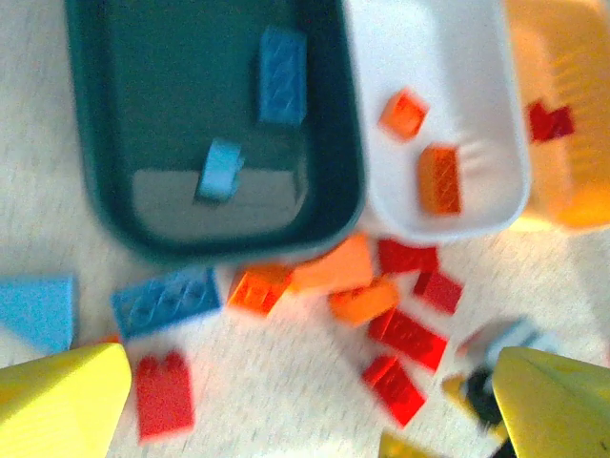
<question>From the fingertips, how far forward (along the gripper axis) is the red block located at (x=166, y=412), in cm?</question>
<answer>8</answer>
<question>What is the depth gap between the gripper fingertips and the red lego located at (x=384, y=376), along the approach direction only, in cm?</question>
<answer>14</answer>
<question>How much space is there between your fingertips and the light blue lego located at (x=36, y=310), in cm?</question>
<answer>18</answer>
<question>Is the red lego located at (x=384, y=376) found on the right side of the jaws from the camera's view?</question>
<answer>Yes</answer>
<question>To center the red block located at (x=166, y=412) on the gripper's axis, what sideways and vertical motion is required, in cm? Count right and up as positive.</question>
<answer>[-9, -12]</answer>
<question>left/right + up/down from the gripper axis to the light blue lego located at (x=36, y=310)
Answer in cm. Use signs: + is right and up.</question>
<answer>[-15, -6]</answer>
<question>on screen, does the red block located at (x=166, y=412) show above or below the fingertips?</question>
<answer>Below</answer>
